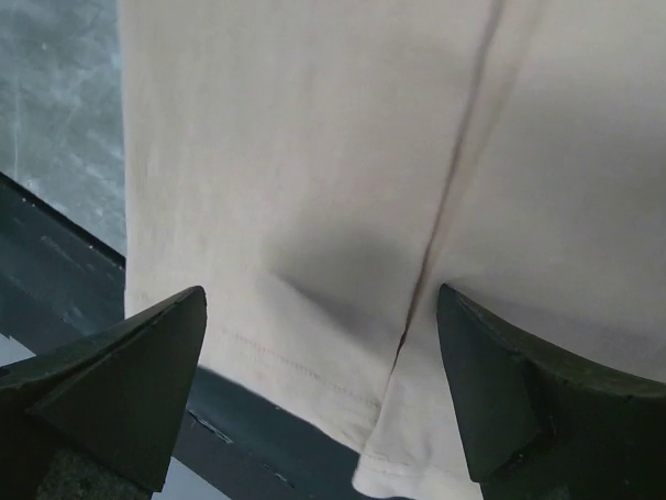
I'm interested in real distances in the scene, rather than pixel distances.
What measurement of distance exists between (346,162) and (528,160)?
5.6 centimetres

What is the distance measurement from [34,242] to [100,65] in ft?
0.397

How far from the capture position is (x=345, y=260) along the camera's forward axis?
0.528ft

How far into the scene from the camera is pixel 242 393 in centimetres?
21.8

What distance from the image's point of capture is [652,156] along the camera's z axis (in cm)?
10.8

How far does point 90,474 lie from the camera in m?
0.081

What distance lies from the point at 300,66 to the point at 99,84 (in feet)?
0.305

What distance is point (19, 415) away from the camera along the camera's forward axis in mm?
63

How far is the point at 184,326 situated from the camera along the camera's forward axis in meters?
0.127

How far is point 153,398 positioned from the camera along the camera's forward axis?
0.107 meters

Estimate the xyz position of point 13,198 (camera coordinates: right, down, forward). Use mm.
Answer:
(-171, -28, 229)

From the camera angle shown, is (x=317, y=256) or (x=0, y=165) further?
(x=0, y=165)

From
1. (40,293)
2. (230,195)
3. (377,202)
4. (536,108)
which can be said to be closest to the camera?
(536,108)

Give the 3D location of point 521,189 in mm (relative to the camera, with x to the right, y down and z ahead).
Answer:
(55, -18, 125)

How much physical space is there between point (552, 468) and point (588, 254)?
7.5cm

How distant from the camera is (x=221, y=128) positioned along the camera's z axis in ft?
0.520

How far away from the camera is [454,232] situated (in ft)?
0.455

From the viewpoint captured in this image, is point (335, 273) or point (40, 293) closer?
point (335, 273)

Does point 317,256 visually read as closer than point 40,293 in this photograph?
Yes

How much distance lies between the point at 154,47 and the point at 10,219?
0.152m

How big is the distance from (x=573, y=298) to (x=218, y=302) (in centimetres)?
14.4

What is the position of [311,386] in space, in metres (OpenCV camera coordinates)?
(-0.010, 0.062, 0.197)

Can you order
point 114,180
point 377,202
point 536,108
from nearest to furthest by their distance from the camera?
point 536,108 → point 377,202 → point 114,180
